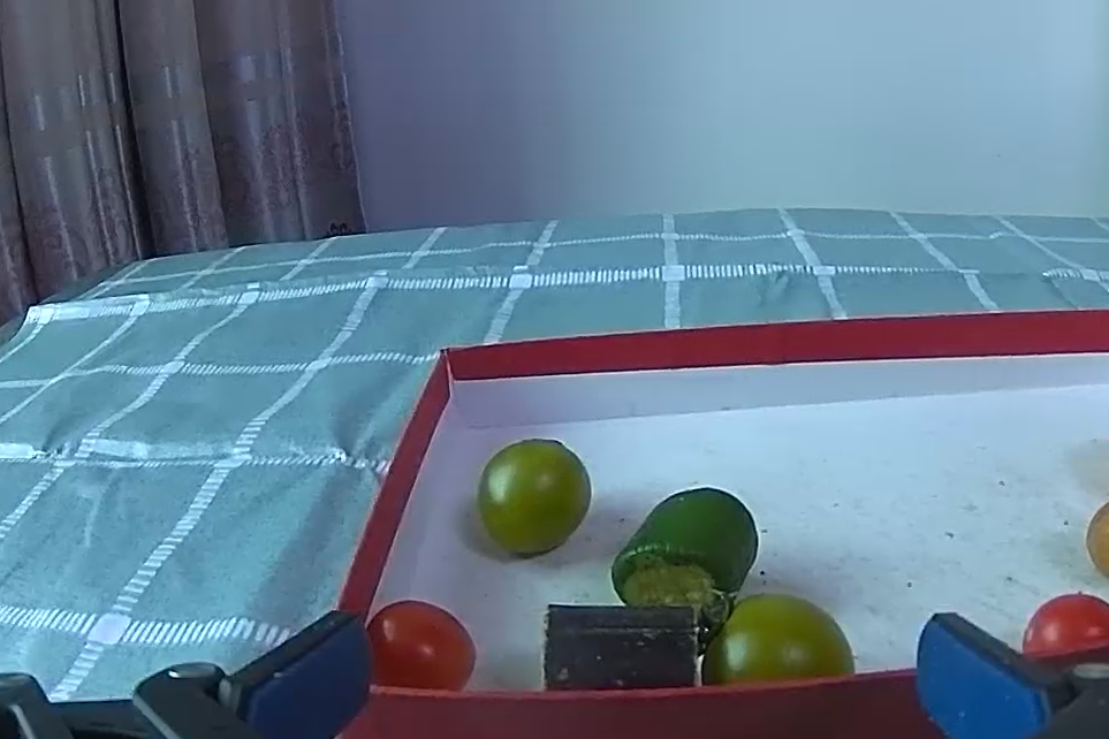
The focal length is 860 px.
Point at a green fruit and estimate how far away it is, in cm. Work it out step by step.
Location: (531, 490)
Edge pixels: (490, 537), (573, 454)
Size in pixels = sqrt((573 - 490)^2 + (537 - 454)^2) = 117 px
True size: about 3.5 cm
Distance from the camera = focal length * true size / size in pixels = 860 * 3.5 / 117 = 25.7 cm
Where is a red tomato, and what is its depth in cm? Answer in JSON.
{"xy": [1075, 621], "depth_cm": 18.7}
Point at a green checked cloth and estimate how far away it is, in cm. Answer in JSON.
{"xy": [147, 475], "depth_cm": 31.2}
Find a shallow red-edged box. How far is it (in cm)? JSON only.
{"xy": [914, 465], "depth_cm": 29.8}
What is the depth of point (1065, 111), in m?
0.98
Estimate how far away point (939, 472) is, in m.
0.29
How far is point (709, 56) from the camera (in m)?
1.09
